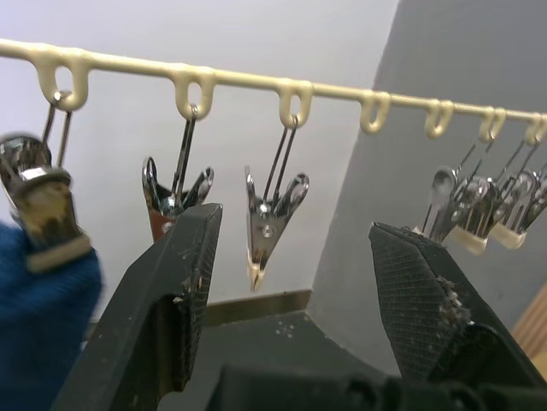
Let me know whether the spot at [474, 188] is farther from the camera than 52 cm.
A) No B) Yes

A

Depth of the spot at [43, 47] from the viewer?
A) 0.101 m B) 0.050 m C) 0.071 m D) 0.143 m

D

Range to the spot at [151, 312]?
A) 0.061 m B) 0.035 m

A

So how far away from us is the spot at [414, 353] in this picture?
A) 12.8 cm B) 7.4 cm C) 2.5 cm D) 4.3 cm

B

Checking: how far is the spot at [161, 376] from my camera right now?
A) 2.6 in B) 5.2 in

A

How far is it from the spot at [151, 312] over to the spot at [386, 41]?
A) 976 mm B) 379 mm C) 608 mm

A

